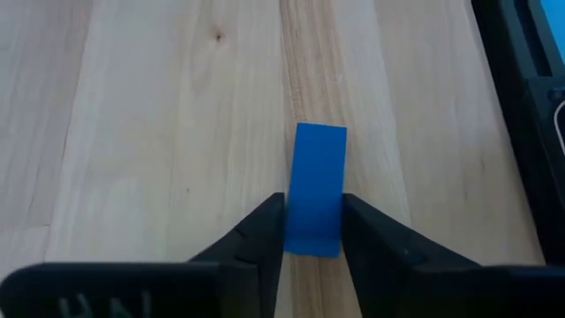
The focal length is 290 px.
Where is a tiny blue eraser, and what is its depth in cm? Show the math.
Pixel: (312, 238)
Edges: (311, 254), (320, 124)
Apparent size = √((320 - 311)² + (254 - 124)²) = 130 px
Real size ≈ 4.9 cm
Distance = focal length · real size / apparent size = 290 · 4.9 / 130 = 10.9 cm
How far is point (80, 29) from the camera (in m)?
0.14
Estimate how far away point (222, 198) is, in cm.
11.5
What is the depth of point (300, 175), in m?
0.11
